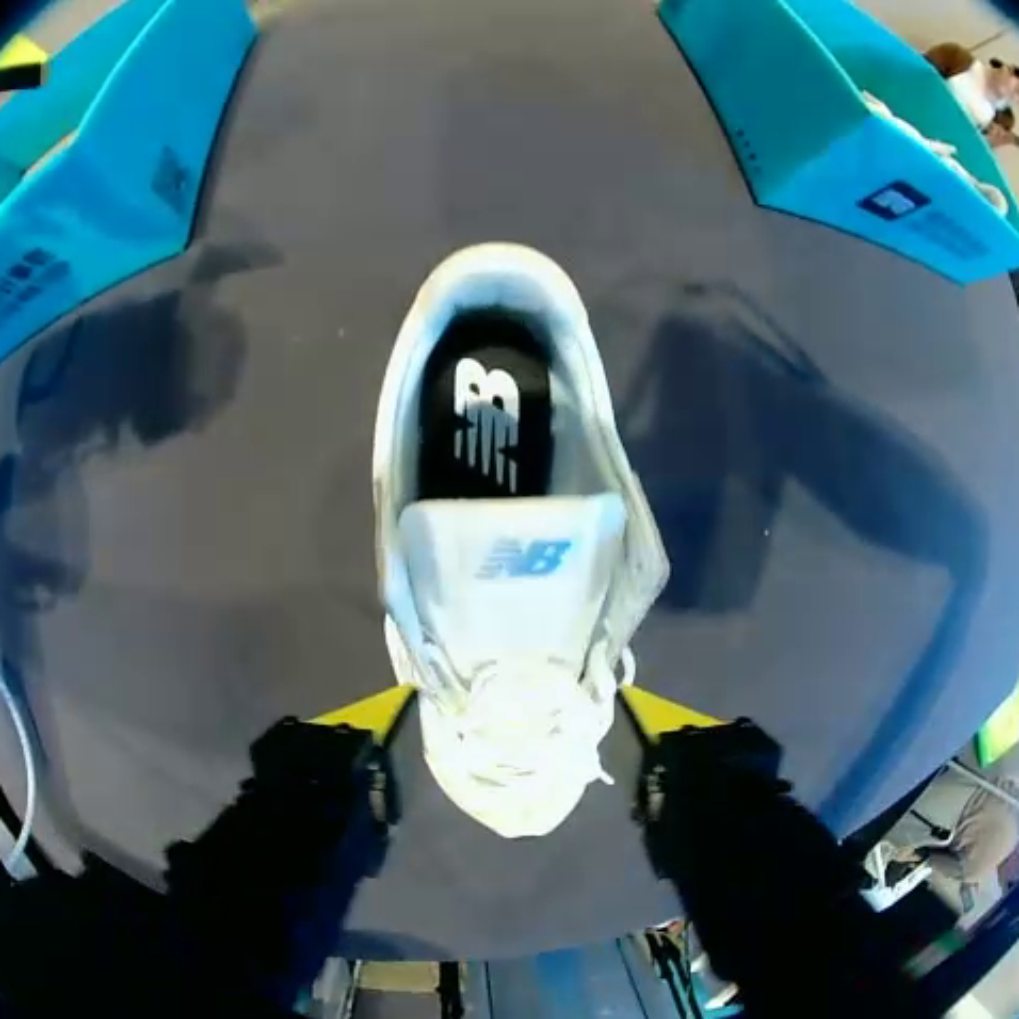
1. Is the white tongue small enough across to fit a 0.03 m opening?
nope
2. How far does the white tongue lie from the point of view of this shot (meters)? No need to be exact. Digits only.
0.13
3. How far is it from the white tongue at (x=510, y=574) over to the black insole at (x=476, y=427) (meters)? No need to be exact. Digits only.
0.09
